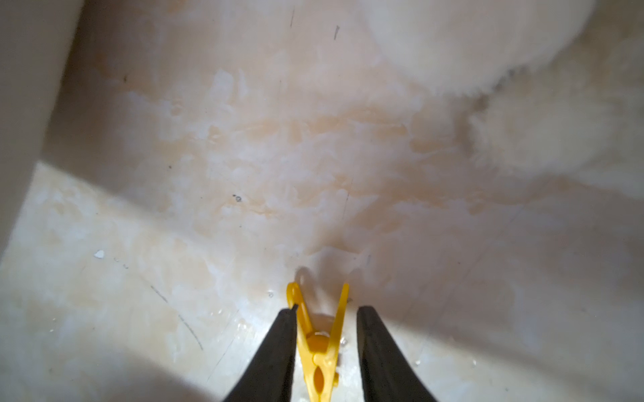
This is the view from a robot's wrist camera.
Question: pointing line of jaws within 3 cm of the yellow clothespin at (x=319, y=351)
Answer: yes

